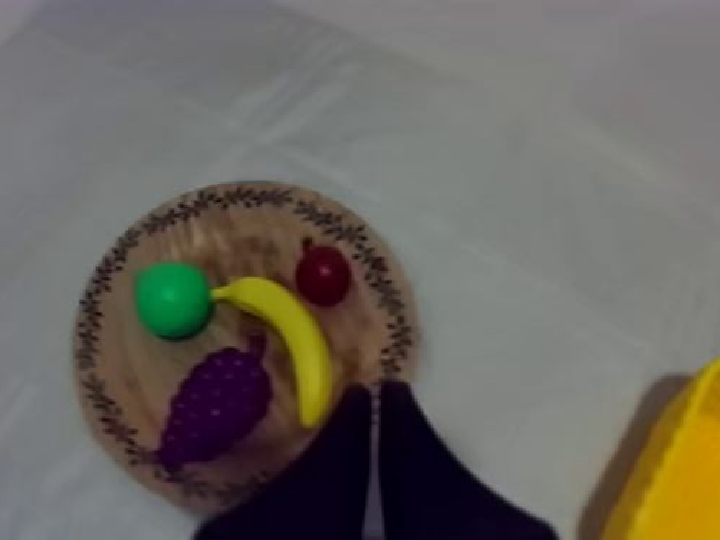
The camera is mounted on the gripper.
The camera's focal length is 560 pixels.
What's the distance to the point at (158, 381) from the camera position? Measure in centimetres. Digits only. 44.8
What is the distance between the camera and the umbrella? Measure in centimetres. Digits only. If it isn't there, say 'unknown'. unknown
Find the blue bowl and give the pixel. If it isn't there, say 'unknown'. unknown
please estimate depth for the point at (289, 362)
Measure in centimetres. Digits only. 45.7
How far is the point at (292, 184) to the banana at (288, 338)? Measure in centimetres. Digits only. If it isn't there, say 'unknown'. 17.6
